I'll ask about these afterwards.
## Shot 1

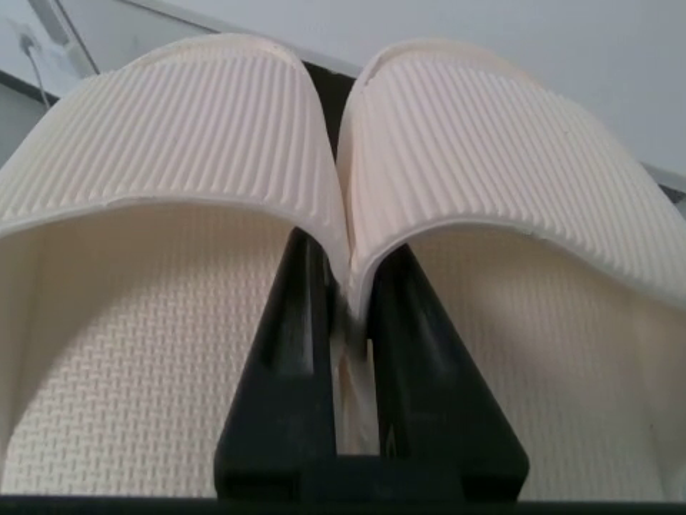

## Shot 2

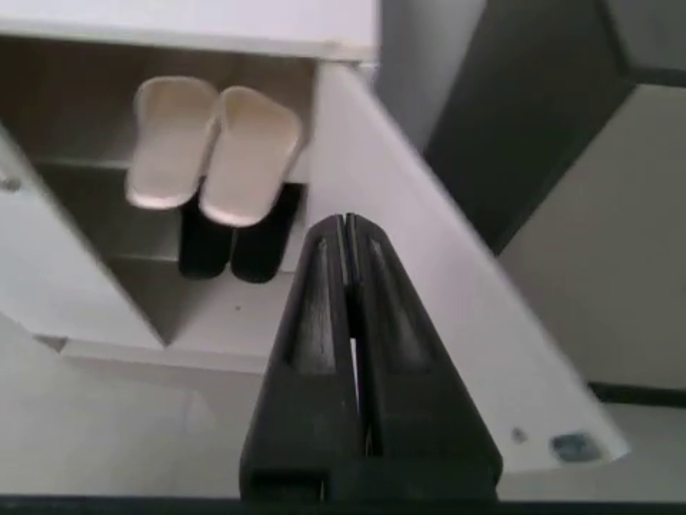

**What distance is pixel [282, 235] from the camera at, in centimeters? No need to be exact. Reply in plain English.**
In camera coordinates, pixel [282, 235] has a depth of 73 centimeters.

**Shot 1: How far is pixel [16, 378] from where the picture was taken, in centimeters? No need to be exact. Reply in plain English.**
Measured from the camera, pixel [16, 378] is 19 centimeters away.

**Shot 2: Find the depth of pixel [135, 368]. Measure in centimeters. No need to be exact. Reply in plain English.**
The estimated depth of pixel [135, 368] from the camera is 109 centimeters.

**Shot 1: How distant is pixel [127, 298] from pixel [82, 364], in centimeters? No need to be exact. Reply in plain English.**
distance from pixel [82, 364] to pixel [127, 298] is roughly 3 centimeters

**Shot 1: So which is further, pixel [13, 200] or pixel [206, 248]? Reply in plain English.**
Measured from the camera, the farther of pixel [13, 200] and pixel [206, 248] is pixel [206, 248].

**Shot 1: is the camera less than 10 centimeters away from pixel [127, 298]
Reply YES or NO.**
NO

